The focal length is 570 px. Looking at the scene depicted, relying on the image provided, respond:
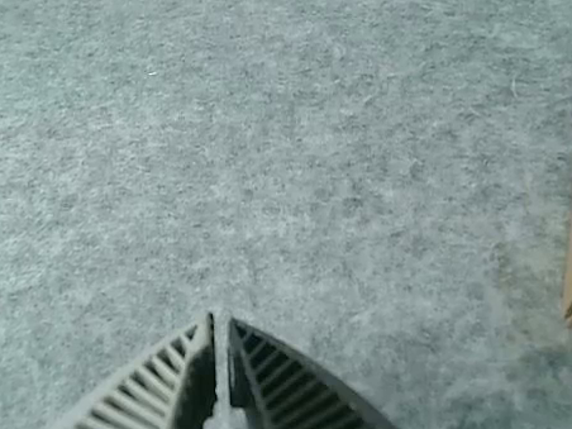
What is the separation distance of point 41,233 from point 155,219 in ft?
0.17

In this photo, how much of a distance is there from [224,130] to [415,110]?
0.09 m

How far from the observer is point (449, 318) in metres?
0.20

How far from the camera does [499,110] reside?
27.1cm

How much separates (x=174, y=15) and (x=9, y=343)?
225 millimetres

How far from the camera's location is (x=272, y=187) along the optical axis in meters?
0.26

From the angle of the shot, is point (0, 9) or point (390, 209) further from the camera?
point (0, 9)

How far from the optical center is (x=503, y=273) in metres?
0.21

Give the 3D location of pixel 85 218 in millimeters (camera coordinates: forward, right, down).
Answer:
(261, -92, 2)

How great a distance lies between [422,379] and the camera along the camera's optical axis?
0.19 meters

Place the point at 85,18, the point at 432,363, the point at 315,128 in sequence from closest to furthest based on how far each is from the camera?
the point at 432,363 → the point at 315,128 → the point at 85,18

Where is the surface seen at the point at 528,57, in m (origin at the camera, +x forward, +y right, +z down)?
(0.293, 0.122, -0.079)

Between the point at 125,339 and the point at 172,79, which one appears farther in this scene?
the point at 172,79

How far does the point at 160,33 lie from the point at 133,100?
6.2 centimetres

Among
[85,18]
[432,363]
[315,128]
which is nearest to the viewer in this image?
[432,363]

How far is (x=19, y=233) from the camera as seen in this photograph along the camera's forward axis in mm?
260

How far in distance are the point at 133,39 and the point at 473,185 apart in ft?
0.73

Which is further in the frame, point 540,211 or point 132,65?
point 132,65

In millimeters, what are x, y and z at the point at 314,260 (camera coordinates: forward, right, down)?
(229, 11, 18)

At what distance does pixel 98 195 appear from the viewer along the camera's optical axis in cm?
26.9

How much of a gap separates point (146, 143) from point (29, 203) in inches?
2.45

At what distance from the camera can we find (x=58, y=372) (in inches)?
8.34

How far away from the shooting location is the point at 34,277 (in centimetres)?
24.2
